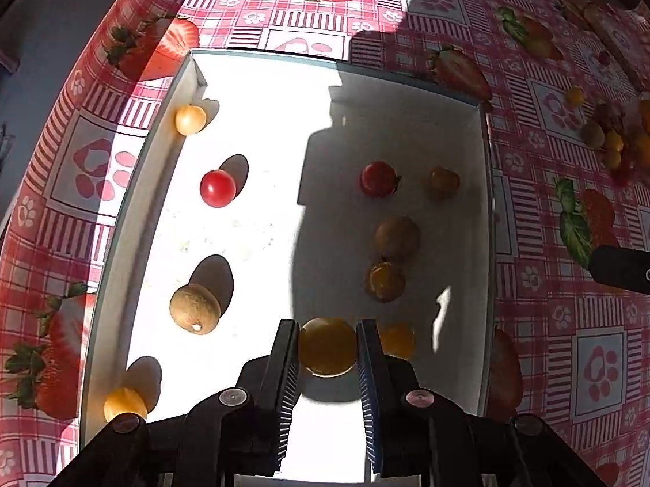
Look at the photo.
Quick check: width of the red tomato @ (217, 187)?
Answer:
2.1 centimeters
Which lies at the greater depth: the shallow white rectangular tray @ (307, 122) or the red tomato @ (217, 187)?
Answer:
The shallow white rectangular tray
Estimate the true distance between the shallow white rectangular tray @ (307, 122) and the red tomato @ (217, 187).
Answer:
8.1 centimeters
